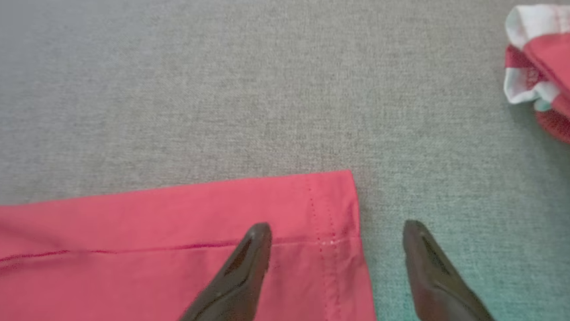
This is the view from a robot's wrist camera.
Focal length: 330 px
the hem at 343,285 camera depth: 10.7 cm
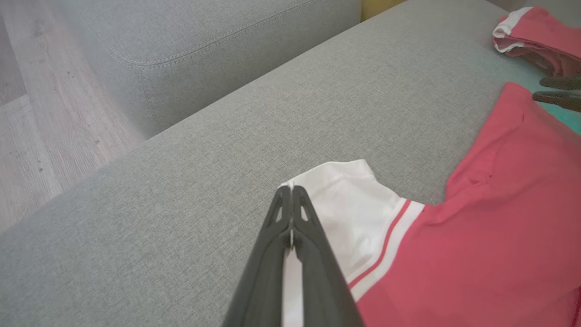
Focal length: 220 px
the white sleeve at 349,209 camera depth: 17.6 cm
